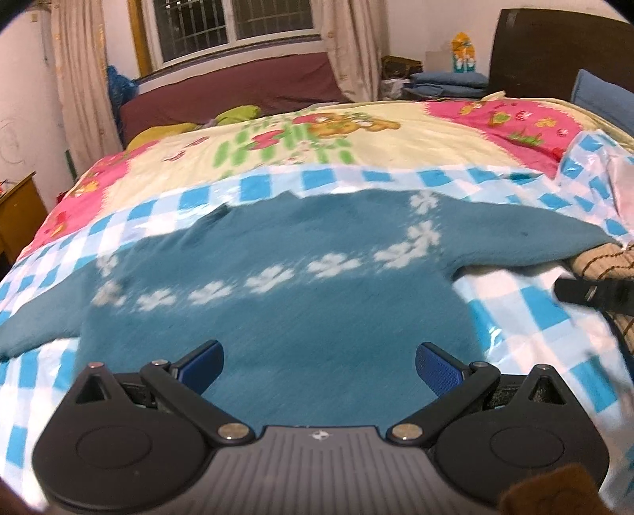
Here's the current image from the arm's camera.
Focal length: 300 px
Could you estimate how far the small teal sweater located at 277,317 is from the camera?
274 millimetres

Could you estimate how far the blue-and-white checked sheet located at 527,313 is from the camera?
253 millimetres

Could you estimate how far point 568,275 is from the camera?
274 millimetres

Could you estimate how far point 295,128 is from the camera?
804 millimetres

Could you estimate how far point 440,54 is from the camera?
1500 millimetres

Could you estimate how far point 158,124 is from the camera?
1664 millimetres

